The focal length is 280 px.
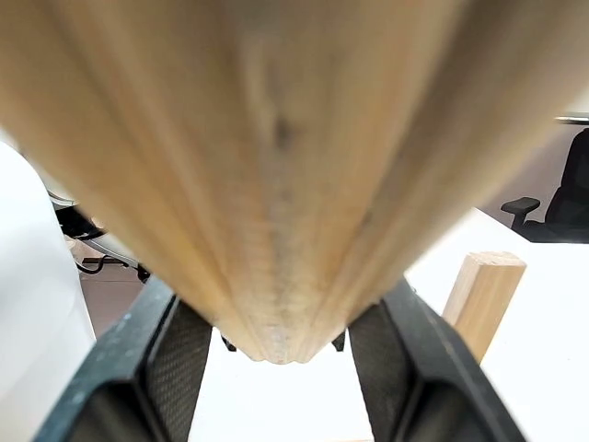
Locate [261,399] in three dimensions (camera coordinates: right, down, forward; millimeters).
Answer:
(-33, 196, 338)

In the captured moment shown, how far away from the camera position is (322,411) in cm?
32.6

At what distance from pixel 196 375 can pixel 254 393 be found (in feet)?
1.02

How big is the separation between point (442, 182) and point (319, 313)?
0.137ft

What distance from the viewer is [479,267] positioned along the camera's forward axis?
0.19 meters

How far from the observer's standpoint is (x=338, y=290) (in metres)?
0.06

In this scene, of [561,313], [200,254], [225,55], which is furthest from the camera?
[561,313]

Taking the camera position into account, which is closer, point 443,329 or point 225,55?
point 225,55

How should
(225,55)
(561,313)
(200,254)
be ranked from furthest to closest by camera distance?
(561,313) > (200,254) > (225,55)

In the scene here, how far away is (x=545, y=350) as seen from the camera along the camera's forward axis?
15.54 inches

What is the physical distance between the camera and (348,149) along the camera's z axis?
37 millimetres

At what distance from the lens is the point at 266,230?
0.156 feet

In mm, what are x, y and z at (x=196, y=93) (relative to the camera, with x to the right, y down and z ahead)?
(-11, -17, 34)

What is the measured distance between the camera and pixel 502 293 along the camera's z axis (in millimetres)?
194

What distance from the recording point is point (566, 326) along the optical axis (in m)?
0.43

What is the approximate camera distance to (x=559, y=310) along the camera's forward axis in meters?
0.46

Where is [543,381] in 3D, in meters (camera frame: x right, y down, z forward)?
(0.325, 0.185, 0.353)

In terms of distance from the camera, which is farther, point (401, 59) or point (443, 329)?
point (443, 329)

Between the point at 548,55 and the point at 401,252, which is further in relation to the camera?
the point at 401,252

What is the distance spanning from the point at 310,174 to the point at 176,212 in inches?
0.92

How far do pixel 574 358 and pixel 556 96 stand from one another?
20.97 inches

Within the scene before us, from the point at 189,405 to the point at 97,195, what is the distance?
0.192ft
